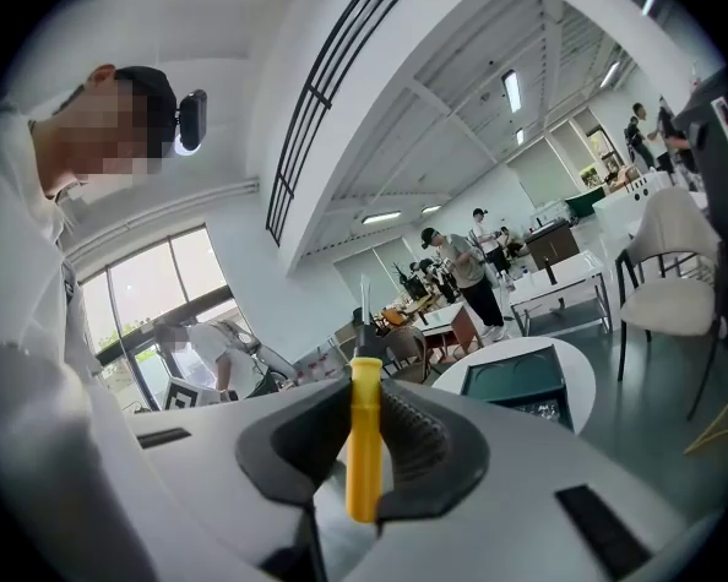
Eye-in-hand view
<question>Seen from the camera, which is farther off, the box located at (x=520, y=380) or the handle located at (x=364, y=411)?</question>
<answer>box</answer>
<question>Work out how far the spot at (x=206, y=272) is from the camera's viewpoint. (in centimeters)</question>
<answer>350.8</answer>
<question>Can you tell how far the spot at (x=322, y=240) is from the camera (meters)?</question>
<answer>4.204</answer>
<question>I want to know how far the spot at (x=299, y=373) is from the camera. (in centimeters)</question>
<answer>306.8</answer>
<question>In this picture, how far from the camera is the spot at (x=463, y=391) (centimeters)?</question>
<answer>40.7</answer>
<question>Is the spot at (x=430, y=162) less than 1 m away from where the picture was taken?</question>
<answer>No</answer>
